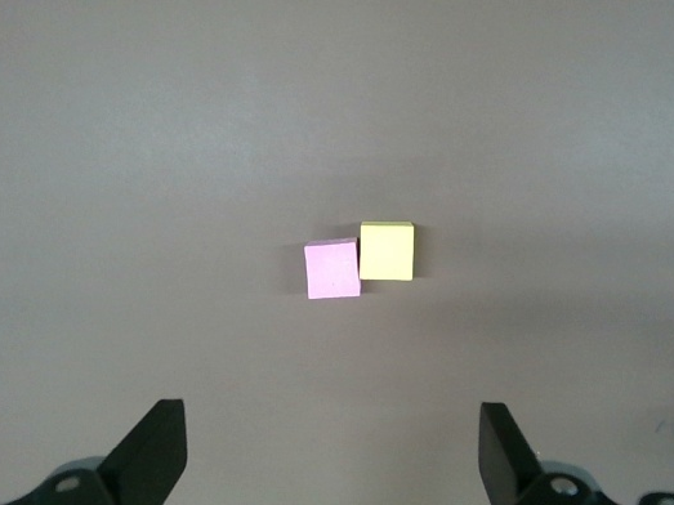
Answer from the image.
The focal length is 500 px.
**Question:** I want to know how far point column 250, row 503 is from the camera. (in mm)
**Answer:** 687

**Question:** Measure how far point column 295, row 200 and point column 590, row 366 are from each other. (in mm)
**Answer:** 435

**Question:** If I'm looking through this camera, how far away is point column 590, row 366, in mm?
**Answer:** 630

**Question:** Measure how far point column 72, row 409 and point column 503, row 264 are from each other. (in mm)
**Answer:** 596

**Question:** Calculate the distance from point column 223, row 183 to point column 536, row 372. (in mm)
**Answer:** 467

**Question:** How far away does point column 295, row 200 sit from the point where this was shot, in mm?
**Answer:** 625

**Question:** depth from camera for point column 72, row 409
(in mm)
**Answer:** 684

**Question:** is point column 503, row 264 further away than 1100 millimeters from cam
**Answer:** No.

